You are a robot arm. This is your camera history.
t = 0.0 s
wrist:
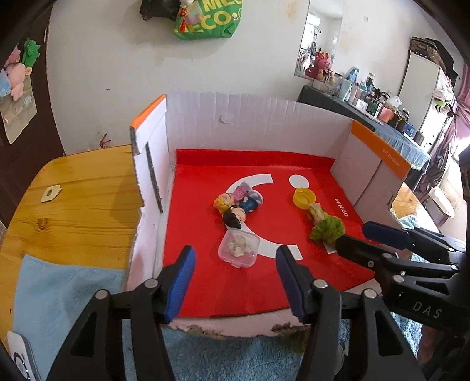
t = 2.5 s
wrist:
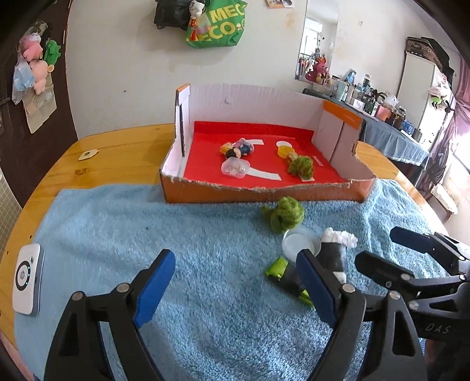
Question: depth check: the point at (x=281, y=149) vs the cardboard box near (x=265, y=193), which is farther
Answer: The point at (x=281, y=149)

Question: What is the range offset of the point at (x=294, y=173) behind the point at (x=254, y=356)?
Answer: 6 inches

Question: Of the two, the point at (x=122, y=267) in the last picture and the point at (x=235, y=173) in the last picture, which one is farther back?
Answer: The point at (x=235, y=173) in the last picture

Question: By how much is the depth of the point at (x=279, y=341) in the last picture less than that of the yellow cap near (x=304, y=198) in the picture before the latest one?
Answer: 4 inches

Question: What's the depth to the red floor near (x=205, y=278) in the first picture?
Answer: 6 inches

